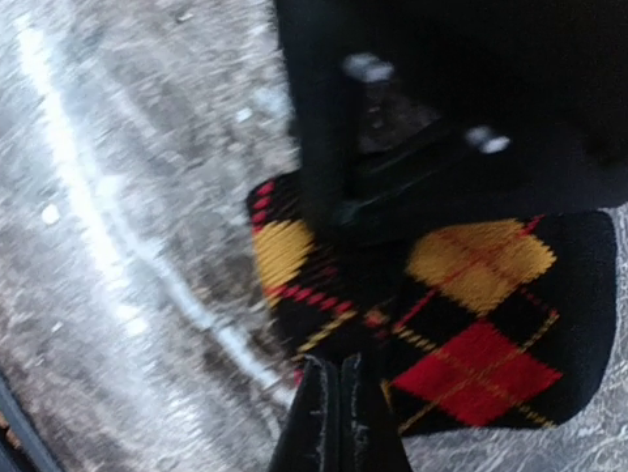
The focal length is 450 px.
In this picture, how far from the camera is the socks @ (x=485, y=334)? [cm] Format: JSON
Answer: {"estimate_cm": 13.0}
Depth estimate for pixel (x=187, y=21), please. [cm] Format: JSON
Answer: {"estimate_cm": 11.6}
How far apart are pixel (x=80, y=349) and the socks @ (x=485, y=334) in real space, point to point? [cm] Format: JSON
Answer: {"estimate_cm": 12.5}
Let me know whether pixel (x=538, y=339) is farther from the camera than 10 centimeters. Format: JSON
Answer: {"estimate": true}
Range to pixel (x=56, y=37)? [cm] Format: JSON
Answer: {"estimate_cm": 10.8}
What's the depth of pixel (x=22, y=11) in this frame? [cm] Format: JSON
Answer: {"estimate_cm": 10.5}
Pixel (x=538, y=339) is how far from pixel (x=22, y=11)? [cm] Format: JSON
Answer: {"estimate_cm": 19.2}
